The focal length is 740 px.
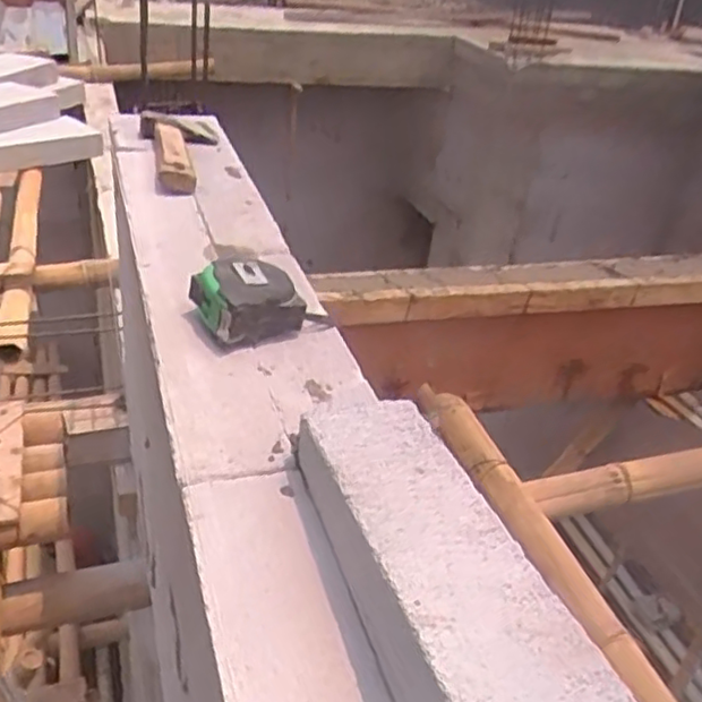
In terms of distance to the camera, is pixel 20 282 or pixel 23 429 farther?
pixel 20 282

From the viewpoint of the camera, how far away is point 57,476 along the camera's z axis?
1015 millimetres

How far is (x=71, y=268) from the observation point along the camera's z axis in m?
1.79

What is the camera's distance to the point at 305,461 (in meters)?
0.45

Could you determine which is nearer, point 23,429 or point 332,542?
point 332,542

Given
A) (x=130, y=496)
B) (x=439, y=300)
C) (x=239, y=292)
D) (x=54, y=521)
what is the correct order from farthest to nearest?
(x=439, y=300) → (x=130, y=496) → (x=54, y=521) → (x=239, y=292)

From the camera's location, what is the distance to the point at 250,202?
0.83 metres

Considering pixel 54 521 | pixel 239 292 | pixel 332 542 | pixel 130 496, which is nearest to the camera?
pixel 332 542

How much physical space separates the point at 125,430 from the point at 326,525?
102.9cm

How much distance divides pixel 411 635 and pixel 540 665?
0.05 meters

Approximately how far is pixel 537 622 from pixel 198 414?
265mm

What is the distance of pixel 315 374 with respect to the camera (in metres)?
0.56

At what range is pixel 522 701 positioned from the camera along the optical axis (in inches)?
11.06

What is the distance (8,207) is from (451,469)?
6.158 ft

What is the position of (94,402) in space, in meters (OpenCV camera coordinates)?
(-0.487, 0.098, 1.409)

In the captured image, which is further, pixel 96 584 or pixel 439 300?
pixel 439 300

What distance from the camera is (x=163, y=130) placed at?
2.982 feet

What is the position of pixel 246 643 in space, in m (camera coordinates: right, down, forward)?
(-0.050, 0.140, 0.354)

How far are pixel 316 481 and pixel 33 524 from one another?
0.66m

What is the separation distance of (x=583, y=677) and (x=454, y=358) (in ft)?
4.27

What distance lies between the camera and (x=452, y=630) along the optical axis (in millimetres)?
308

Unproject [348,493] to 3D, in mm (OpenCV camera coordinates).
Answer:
(-1, 73, 382)

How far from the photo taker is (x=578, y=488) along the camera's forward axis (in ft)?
4.47
